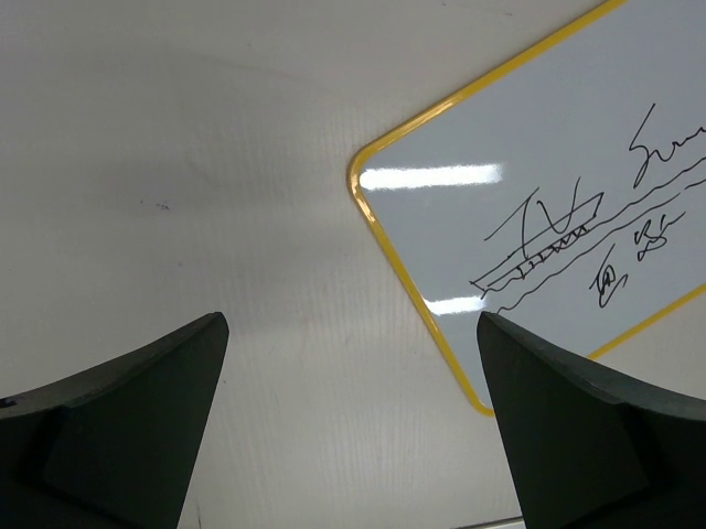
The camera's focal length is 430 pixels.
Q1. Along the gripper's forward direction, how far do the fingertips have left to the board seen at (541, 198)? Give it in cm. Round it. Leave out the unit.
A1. 13

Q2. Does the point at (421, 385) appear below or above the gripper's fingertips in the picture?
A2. Below.

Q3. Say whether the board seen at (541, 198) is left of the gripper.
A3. No.

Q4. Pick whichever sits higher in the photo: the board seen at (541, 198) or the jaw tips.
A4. The board seen at (541, 198).

